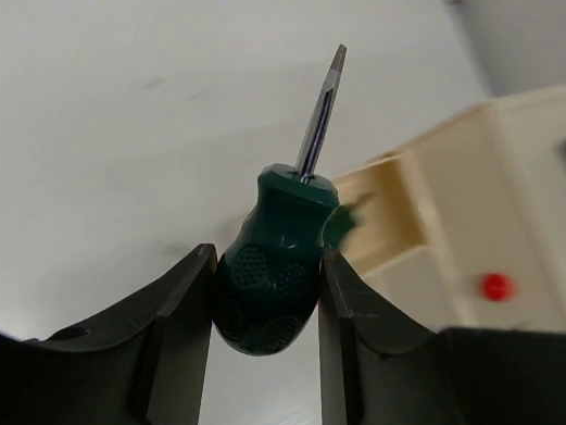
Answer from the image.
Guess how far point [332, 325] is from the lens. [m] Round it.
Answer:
About 0.09 meters.
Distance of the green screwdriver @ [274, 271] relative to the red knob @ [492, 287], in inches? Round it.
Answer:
It's about 8 inches.
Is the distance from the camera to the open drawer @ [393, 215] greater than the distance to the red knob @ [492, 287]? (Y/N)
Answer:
Y
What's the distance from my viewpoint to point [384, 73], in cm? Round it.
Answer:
57 centimeters.
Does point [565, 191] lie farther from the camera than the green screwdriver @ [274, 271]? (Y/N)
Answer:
Y
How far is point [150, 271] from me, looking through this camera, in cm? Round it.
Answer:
That's 37 centimeters.
